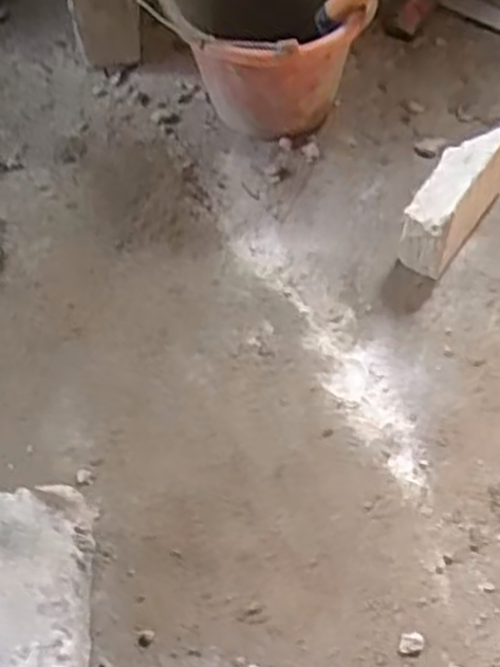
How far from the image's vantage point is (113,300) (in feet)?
3.139

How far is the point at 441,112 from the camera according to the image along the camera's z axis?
1.104 meters

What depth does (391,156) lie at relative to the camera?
105.5 cm

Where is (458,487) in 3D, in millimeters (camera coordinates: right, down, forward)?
(214, 158, 783)

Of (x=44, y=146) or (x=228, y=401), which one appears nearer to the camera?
(x=228, y=401)

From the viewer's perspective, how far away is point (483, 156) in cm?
94.2

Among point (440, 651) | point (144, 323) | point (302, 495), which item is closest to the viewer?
point (440, 651)

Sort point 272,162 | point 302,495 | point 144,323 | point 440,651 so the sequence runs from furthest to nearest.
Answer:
point 272,162 > point 144,323 > point 302,495 > point 440,651

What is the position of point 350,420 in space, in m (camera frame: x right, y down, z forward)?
(0.108, 0.093, 0.836)

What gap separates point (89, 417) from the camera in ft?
2.823

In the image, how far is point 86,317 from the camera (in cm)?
94.1

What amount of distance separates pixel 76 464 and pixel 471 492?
0.411 metres

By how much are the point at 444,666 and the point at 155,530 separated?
0.309m

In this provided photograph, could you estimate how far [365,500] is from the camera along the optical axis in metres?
0.780

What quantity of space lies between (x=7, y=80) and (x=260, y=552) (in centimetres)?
77.9

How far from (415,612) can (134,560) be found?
0.277m

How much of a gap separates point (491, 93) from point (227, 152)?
1.221 ft

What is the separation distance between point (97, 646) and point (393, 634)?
27.5cm

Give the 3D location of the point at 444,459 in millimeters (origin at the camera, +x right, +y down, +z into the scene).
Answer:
(203, 131, 802)

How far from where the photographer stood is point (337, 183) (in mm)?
1033

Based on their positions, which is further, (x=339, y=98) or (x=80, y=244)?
(x=339, y=98)

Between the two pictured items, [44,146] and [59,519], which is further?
[44,146]

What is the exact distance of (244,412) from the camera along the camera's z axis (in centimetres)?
85.5
